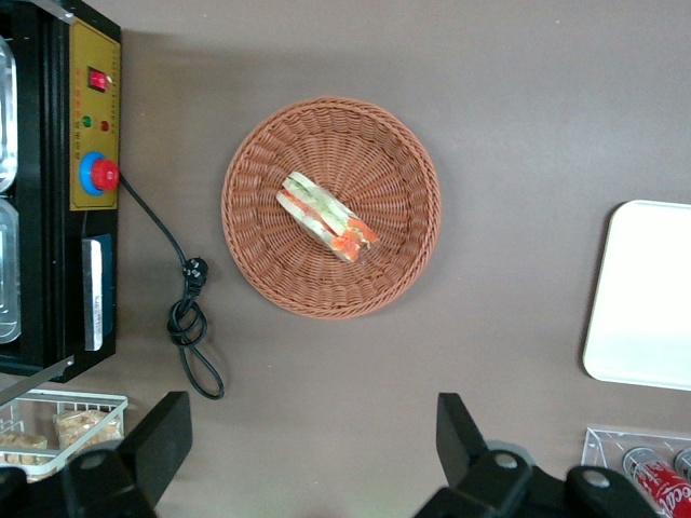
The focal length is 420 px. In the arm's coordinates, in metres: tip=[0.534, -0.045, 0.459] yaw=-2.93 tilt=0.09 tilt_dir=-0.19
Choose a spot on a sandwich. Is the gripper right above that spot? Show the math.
Sandwich: pixel (326, 216)
Where the gripper would land: (362, 260)
Gap right in the picture: about -0.039 m
Gap up in the picture: about 0.065 m
Picture right, in the arm's axes = (cos(yaw), sin(yaw)) = (cos(-2.93), sin(-2.93)) = (-0.978, -0.210)
Picture up, in the arm's axes = (-sin(yaw), cos(yaw)) = (0.210, -0.978)
Move = gap right * picture right + gap up * picture up = -0.039 * (-0.978, -0.210) + 0.065 * (0.210, -0.978) = (0.052, -0.055) m
Goal = tip + move = (0.534, -0.045) + (0.052, -0.055) = (0.586, -0.100) m
Distance to move = sqrt(0.052^2 + (-0.055)^2) = 0.076 m
Lined up (within 0.02 m)? 0.076 >= 0.02, so no
